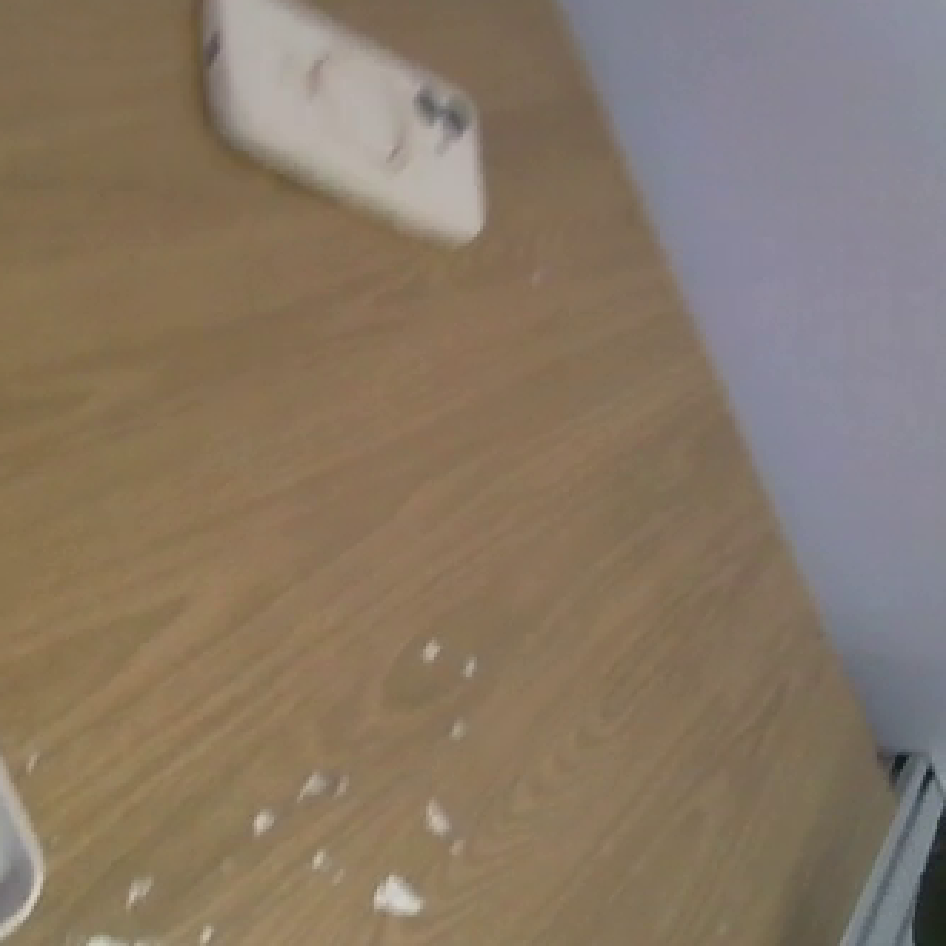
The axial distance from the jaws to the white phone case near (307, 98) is 0.399 m.
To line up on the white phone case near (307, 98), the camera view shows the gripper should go up.
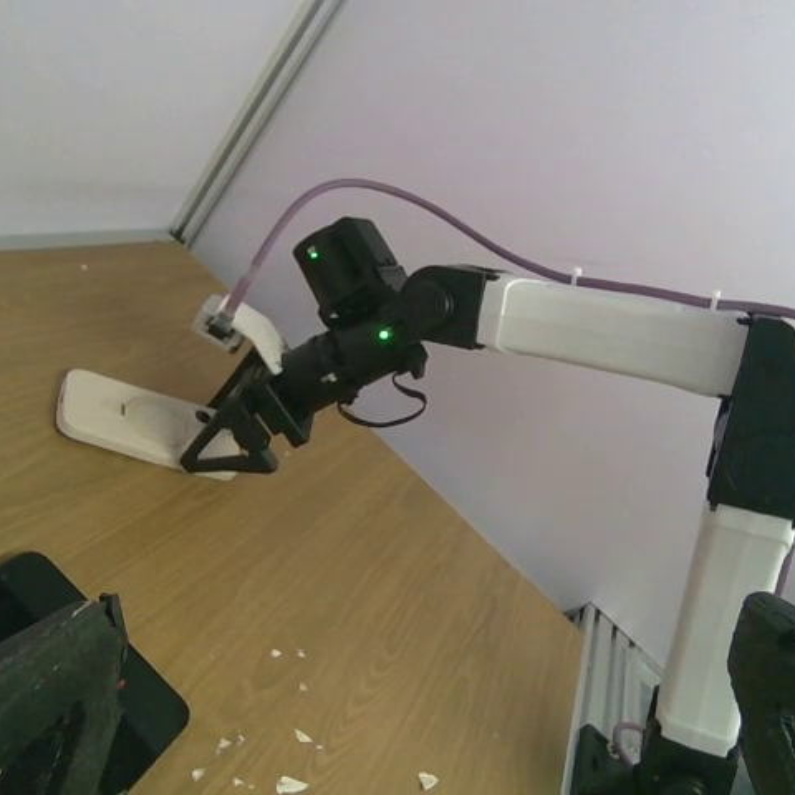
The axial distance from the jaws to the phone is 0.226 m.
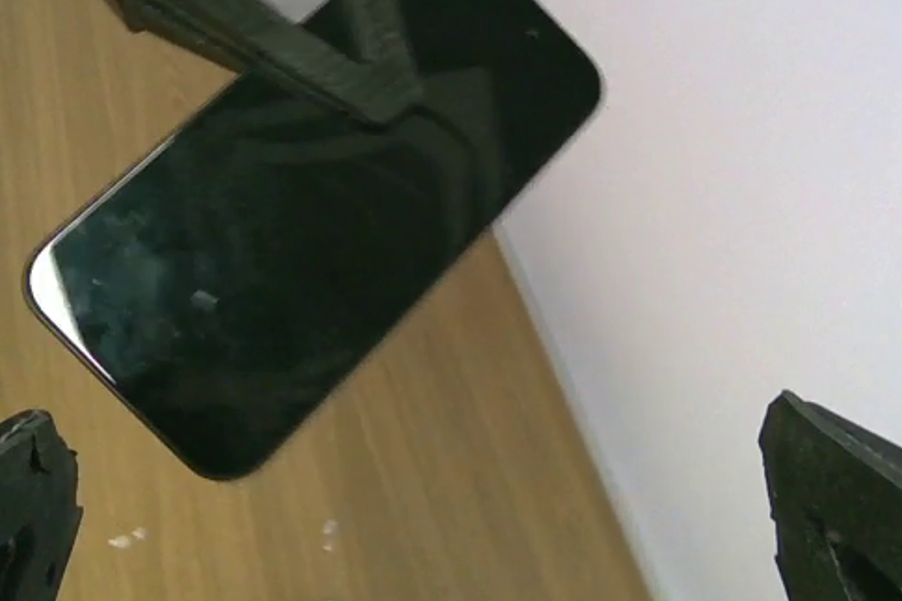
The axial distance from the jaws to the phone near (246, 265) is 0.075 m.
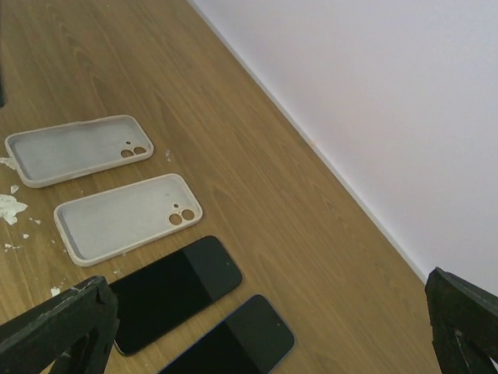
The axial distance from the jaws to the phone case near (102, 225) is 0.228 m.
